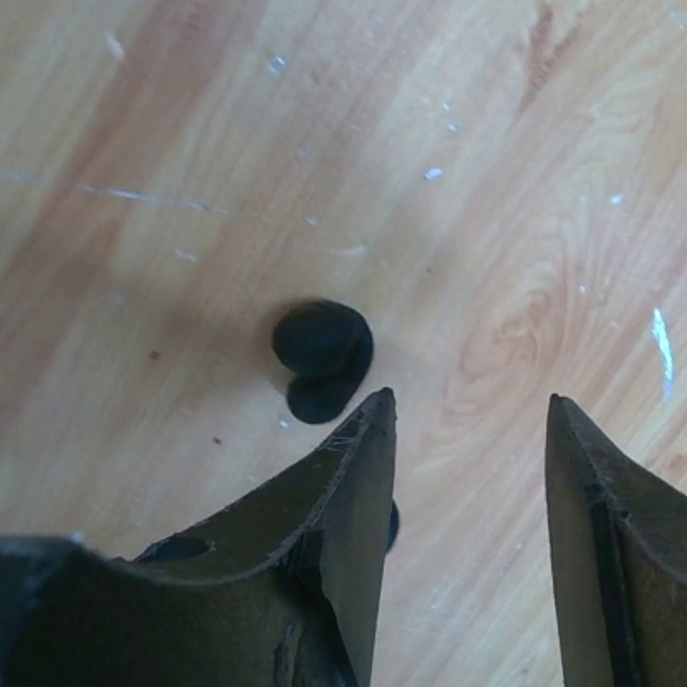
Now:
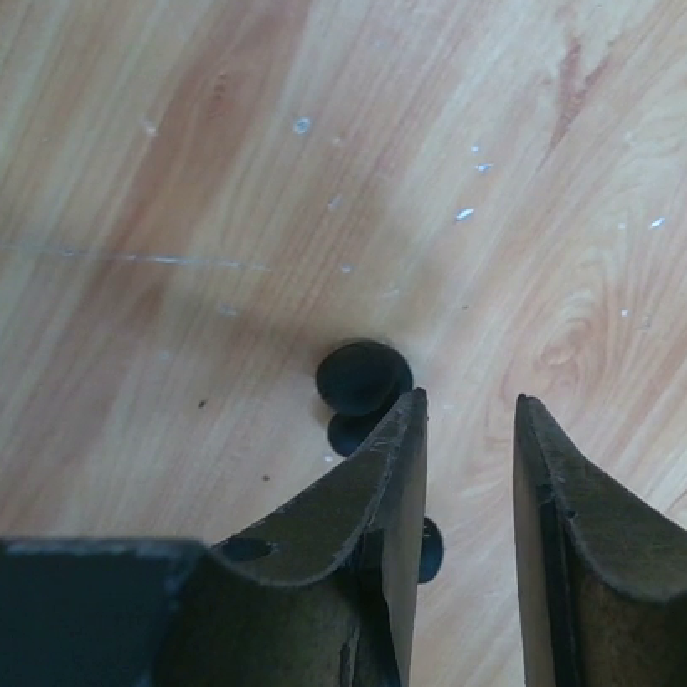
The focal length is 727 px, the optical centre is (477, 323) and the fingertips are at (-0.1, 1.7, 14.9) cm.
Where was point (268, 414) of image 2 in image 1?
[224, 372]
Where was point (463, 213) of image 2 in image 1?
[431, 172]
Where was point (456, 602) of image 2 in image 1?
[407, 584]
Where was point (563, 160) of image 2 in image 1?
[531, 126]
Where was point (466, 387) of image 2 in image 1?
[427, 356]
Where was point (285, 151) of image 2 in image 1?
[258, 89]
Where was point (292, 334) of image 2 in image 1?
[253, 286]
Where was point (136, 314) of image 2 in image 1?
[90, 250]
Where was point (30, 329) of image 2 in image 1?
out of view
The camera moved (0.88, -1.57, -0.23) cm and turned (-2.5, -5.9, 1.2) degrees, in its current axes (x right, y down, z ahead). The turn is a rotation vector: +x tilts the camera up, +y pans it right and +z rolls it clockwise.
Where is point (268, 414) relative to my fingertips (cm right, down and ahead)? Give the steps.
Match in image 1: (224, 372)
Lens distortion: small
Corrected for the turn = (224, 372) rotated by (2.5, 5.9, -1.2) degrees = (306, 344)
Shift in y = 344 - 414 = -70 px
Pixels from centre = 344 - 323 = 21 px
Depth = (focal length * move down - pixels from centre * move ahead) / shift = (727 * (-1.57) - 21 * (-0.23)) / (-70) = (-1141.39 - (-4.83)) / (-70) = -1136.56 / (-70) = 16.2 cm
Right of the camera = (x - centre x) * depth / focal length = (268 - 477) * 16.2 / 727 = -4.7 cm
Down from the camera = (y - centre y) * depth / focal length = (414 - 323) * 16.2 / 727 = 2.0 cm
From the fingertips = (right, down, depth) - fingertips = (-4.7, 2.0, 16.2) - (-0.1, 1.7, 14.9) = (-4.6, 0.3, 1.3) cm
Between the fingers? maybe
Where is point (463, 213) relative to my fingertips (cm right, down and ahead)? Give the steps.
Match in image 1: (431, 172)
Lens distortion: small
Corrected for the turn = (431, 172) rotated by (2.5, 5.9, -1.2) degrees = (502, 139)
Shift in y = 139 - 213 = -74 px
Pixels from centre = 139 - 323 = -184 px
Depth = (focal length * move down - pixels from centre * move ahead) / shift = (727 * (-1.57) - (-184) * (-0.23)) / (-74) = (-1141.39 - 42.32) / (-74) = -1183.71 / (-74) = 16.0 cm
Right of the camera = (x - centre x) * depth / focal length = (463 - 477) * 16.0 / 727 = -0.3 cm
Down from the camera = (y - centre y) * depth / focal length = (213 - 323) * 16.0 / 727 = -2.4 cm
From the fingertips = (right, down, depth) - fingertips = (-0.3, -2.4, 16.0) - (-0.1, 1.7, 14.9) = (-0.2, -4.1, 1.1) cm
Between the fingers? no
